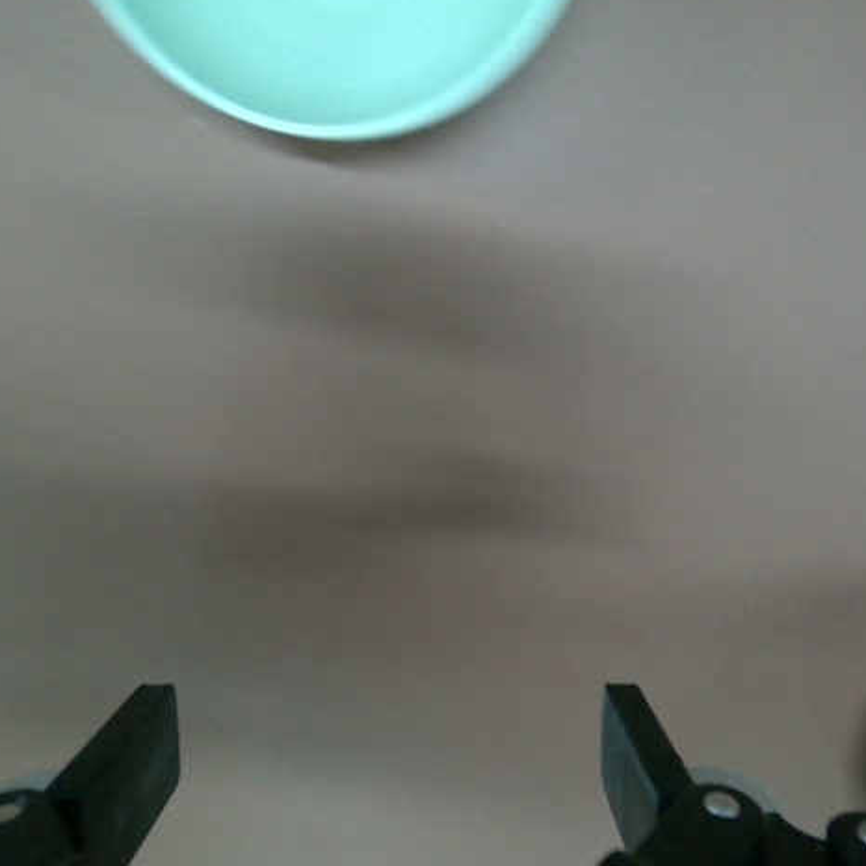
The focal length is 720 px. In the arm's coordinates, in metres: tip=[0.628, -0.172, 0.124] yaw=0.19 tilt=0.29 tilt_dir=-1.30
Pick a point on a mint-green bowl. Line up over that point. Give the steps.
Mint-green bowl: pixel (313, 56)
Where the gripper would land: (402, 463)
Error right in the image ≈ -0.023 m
Error up in the image ≈ 0.145 m
Image right, in the arm's axes = (cos(yaw), sin(yaw)) = (cos(0.19), sin(0.19)) = (0.982, 0.189)
Image up, in the arm's axes = (-sin(yaw), cos(yaw)) = (-0.189, 0.982)
Move = error right · image right + error up · image up = -0.023 · (0.982, 0.189) + 0.145 · (-0.189, 0.982) = (-0.050, 0.138) m
New position = tip + move = (0.628, -0.172) + (-0.050, 0.138) = (0.578, -0.034) m
Length of the move = √((-0.050)² + 0.138²) = 0.147 m
Already lined up (within 0.02 m)? 0.147 ≥ 0.02, so no
